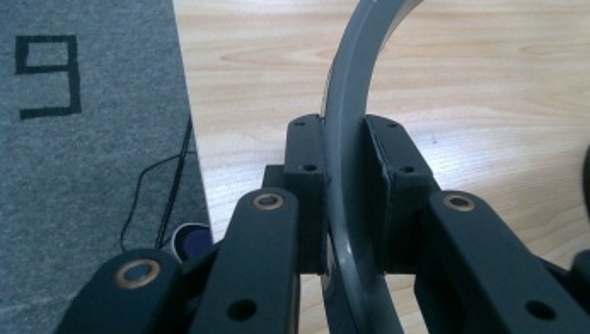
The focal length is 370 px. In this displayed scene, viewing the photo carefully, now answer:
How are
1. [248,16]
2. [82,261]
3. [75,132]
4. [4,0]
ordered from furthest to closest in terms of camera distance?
[4,0], [75,132], [82,261], [248,16]

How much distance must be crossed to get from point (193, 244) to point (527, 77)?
653mm

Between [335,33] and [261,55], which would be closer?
[261,55]

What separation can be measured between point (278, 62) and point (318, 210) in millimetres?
224

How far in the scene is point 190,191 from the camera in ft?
2.840

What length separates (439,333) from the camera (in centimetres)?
7.2

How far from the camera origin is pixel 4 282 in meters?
0.740

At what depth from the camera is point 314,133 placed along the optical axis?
9.7 centimetres

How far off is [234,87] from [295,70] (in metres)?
0.051

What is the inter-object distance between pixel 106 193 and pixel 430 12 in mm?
750

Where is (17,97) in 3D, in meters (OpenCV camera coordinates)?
(-0.611, -0.154, 0.853)

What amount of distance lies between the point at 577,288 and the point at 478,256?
0.059 ft

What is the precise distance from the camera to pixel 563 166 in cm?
31.5

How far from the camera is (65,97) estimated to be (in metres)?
0.874

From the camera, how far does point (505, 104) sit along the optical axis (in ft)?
1.063

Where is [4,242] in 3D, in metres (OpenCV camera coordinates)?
(-0.564, 0.147, 0.760)

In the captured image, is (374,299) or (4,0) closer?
(374,299)

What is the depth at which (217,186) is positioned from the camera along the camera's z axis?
24.5 cm

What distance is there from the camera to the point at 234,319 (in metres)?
0.054

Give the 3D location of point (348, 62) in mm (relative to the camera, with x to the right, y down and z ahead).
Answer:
(16, -30, 105)

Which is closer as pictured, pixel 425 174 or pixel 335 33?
pixel 425 174

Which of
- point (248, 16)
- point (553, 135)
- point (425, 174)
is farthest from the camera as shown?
point (553, 135)

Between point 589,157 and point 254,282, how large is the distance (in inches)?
14.98
